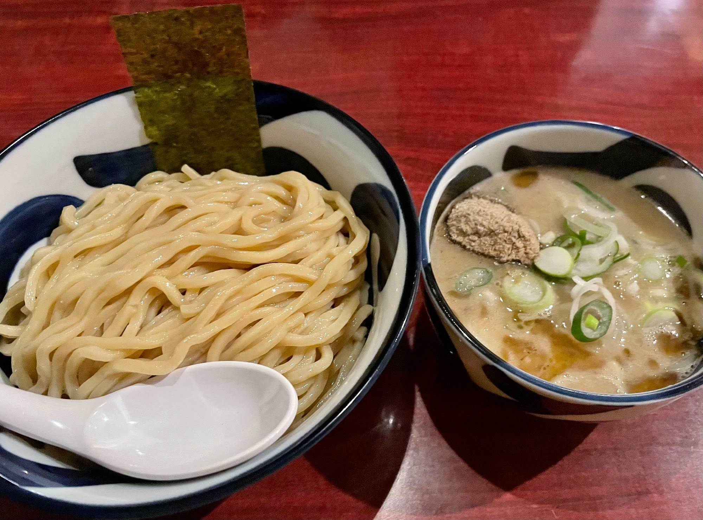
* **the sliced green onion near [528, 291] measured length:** 2.3 cm
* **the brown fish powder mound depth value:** 26.0 cm
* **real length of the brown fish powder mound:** 4.2 cm
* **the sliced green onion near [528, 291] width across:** 1.6 cm
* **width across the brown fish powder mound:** 2.3 cm
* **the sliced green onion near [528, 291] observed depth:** 25.1 cm
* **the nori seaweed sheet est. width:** 5.0 cm
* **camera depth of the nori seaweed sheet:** 26.1 cm
